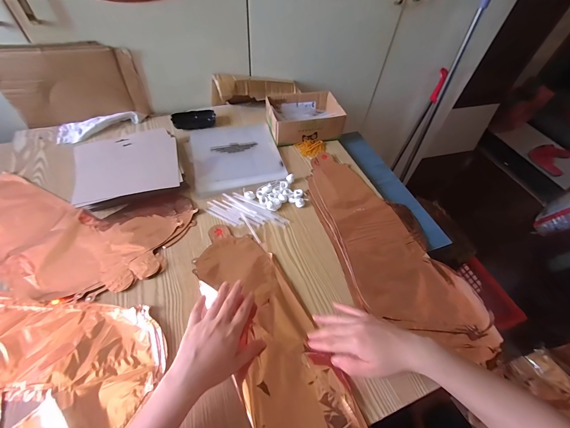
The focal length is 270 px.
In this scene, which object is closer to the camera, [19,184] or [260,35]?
[19,184]

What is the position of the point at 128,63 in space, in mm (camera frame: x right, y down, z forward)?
(-367, -354, 633)

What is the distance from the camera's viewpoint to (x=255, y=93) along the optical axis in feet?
2.491

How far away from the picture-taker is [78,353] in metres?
0.384

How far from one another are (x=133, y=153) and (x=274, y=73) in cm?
57.1

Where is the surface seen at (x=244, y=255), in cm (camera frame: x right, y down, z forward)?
(-7.5, 7.6, 50.0)

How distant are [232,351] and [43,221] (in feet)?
1.496

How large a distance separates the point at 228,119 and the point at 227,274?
46.7 centimetres

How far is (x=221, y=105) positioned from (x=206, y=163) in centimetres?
24.7

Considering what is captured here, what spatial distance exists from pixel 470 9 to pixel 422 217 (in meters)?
0.704

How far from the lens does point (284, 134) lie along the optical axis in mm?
657

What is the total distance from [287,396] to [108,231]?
42.7 centimetres

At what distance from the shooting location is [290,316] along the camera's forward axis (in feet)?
1.422

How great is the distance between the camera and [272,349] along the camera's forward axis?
400mm

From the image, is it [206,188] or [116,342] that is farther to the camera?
[206,188]

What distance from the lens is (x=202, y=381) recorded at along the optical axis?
0.318 meters

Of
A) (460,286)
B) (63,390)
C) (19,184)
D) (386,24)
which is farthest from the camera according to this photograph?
(386,24)

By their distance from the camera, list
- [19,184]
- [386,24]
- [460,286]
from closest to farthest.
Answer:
[460,286]
[19,184]
[386,24]

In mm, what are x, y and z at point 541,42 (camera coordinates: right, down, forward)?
(1711, -1141, 1797)

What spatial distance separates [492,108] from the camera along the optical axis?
1823 millimetres

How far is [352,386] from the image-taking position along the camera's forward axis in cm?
38.4

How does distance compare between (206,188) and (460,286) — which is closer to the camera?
(460,286)

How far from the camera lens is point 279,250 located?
510mm
